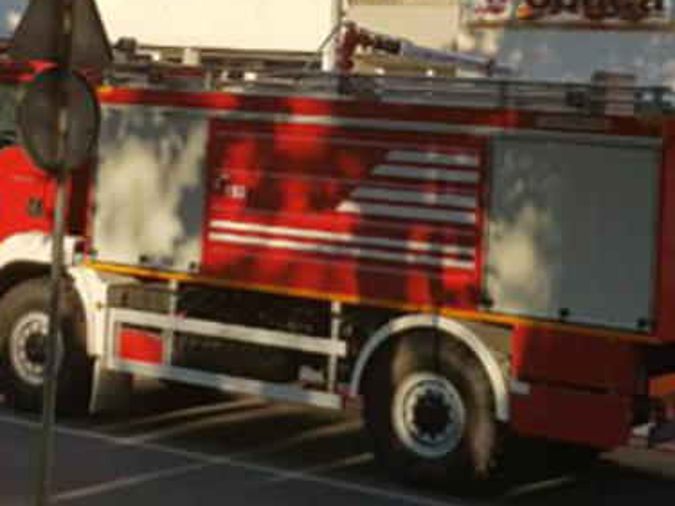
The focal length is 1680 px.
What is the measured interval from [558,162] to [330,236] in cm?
175

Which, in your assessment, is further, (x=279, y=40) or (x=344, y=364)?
(x=279, y=40)

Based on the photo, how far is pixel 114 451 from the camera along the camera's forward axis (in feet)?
39.1

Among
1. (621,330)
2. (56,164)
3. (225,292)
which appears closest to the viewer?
(56,164)

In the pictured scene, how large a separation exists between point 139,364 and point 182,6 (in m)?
16.5

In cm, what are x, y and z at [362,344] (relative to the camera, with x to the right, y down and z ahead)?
(17, 63, 1165)

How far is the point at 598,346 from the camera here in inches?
417

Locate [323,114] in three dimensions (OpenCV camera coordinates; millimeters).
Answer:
(-102, -969, 11713)

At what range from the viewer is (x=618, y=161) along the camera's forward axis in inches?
416

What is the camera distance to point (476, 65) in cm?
1458

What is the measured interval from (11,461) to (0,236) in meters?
2.82

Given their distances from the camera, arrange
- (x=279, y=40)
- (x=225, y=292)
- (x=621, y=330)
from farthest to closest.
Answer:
(x=279, y=40) > (x=225, y=292) > (x=621, y=330)

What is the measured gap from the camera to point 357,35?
1505 cm

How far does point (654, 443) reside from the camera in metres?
11.0

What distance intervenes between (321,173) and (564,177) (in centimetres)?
181

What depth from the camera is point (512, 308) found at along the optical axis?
10917 mm

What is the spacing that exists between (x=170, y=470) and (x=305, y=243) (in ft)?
6.01

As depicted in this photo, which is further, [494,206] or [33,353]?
[33,353]

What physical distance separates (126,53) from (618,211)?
4.63 m

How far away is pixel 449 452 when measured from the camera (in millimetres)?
11139

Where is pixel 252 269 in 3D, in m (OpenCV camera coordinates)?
(-0.61, 0.12, 12.04)

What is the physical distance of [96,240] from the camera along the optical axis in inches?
503

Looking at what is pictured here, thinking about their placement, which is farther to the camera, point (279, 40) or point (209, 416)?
point (279, 40)
